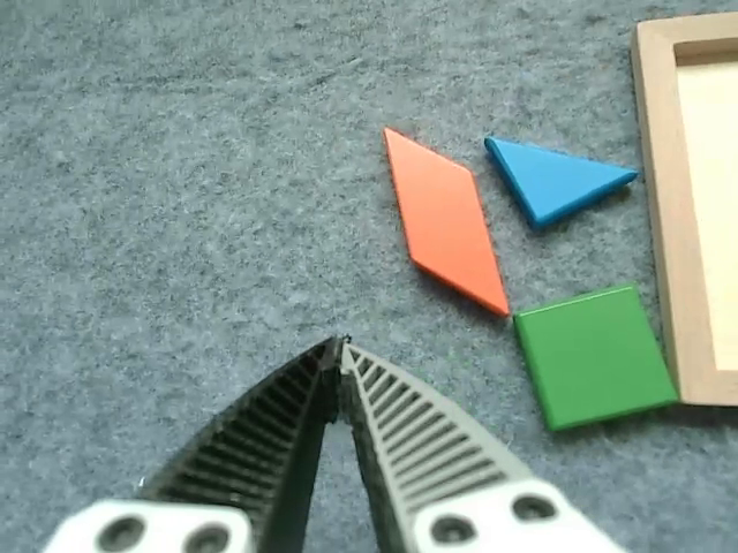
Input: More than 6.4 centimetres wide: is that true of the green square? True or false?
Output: False
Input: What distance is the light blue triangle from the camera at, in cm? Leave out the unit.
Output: 16.1
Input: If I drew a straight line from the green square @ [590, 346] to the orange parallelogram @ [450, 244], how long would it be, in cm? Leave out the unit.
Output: 5.0
